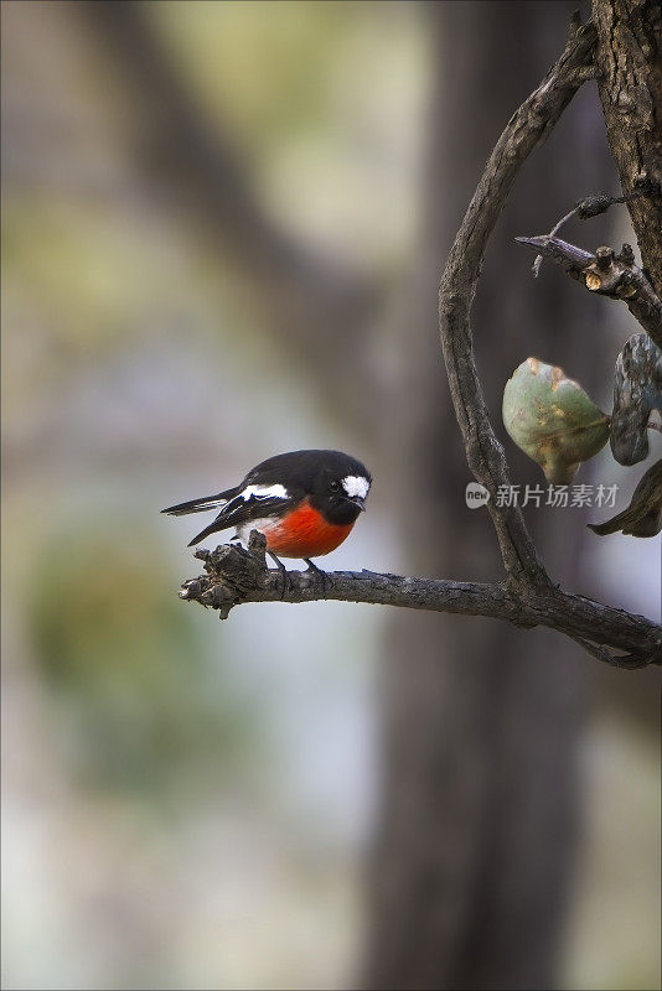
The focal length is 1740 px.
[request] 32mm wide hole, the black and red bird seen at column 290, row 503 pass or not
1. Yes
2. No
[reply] 2.
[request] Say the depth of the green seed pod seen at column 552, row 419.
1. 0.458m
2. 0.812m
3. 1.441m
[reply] 2.
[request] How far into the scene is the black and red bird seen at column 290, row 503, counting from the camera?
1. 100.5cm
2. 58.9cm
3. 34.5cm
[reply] 1.
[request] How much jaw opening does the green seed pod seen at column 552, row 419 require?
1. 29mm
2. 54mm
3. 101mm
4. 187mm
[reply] 2.
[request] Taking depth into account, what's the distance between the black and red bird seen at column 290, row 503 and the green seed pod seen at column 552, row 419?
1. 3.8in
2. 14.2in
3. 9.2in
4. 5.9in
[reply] 3.
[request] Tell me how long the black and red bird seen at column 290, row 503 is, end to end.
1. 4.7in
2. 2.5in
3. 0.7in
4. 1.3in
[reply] 1.
